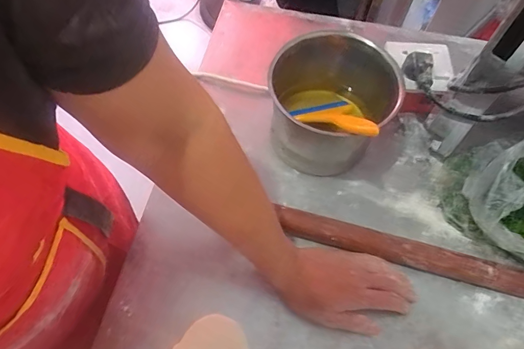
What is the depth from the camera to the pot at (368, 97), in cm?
47.6
